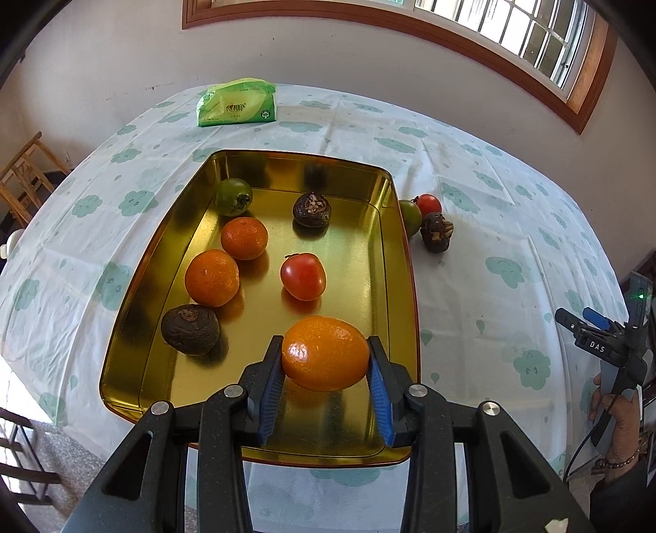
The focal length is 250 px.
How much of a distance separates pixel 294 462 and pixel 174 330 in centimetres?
10.0

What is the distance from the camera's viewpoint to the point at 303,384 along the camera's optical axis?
0.099 m

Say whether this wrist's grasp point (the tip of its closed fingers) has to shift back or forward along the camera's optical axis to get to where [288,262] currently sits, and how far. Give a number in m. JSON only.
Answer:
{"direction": "forward", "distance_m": 0.044}

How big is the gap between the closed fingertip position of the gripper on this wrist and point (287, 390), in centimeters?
5.1

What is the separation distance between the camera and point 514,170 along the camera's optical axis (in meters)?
0.450

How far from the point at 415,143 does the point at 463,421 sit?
44.4 centimetres

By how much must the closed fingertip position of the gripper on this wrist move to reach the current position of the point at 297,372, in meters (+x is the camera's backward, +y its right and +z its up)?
(0.033, -0.012, -0.004)

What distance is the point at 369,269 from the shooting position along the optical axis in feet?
0.711

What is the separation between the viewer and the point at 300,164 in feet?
0.727

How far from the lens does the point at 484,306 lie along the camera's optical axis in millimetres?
211

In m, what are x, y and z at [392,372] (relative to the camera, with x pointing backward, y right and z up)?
(-0.088, 0.025, -0.035)

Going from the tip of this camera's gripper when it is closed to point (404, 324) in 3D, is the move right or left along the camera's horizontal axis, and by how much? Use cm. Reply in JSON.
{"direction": "right", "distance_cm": 5.0}

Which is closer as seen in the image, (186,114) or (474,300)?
(474,300)

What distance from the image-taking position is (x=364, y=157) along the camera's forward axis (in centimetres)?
32.0

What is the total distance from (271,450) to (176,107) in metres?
0.634

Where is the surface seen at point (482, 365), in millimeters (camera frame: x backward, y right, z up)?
(-178, 134, -75)

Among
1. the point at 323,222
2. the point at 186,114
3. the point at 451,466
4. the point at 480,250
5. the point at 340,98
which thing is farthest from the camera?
the point at 340,98

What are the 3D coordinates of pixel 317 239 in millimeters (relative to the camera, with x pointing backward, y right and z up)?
(-225, -8, 35)

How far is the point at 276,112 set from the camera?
0.352 meters

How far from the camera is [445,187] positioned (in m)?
0.314

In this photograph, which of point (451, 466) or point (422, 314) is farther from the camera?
point (422, 314)

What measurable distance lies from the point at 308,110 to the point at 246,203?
32.2cm

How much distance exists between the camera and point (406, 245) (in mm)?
169

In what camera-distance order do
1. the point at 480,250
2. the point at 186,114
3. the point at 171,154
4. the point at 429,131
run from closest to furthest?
the point at 480,250 < the point at 171,154 < the point at 186,114 < the point at 429,131

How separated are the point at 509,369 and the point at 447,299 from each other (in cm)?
9.4

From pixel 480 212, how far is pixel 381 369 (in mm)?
315

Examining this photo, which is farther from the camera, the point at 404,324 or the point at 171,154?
the point at 171,154
